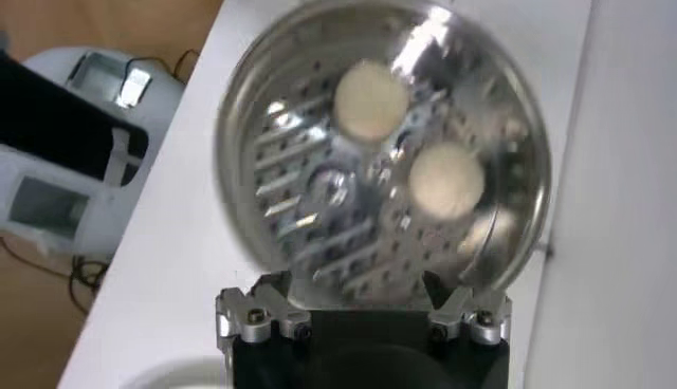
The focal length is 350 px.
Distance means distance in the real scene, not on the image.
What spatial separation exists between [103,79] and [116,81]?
0.037 m

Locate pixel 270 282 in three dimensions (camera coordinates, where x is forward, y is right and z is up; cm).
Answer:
(18.5, -3.9, -4.6)

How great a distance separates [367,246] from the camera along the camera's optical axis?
35.5cm

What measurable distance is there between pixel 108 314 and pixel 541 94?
727 millimetres

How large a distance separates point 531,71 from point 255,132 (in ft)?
1.638

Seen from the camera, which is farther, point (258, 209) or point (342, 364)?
point (258, 209)

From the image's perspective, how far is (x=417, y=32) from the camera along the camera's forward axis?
35.4 cm

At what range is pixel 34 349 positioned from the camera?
1.031 meters

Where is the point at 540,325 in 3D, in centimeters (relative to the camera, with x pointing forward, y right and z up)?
(51.0, 29.3, -19.1)

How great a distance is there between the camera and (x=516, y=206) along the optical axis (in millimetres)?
316

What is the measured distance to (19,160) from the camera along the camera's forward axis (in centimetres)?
87.7

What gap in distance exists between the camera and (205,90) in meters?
0.498

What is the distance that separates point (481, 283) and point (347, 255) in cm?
12.8

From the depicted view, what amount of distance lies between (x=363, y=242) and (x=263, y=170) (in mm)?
124

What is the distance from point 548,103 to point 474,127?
0.997 feet

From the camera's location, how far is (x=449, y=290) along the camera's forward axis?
18.9 centimetres

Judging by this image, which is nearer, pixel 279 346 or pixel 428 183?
pixel 279 346

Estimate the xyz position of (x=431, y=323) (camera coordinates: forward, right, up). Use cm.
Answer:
(15.4, 3.9, -5.7)

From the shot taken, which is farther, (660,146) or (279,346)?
(660,146)

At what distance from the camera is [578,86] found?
1.969ft

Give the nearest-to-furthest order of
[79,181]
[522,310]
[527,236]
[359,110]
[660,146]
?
1. [527,236]
2. [359,110]
3. [660,146]
4. [522,310]
5. [79,181]

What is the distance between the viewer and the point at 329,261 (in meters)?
0.346

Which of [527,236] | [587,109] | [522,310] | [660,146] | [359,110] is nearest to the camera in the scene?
[527,236]
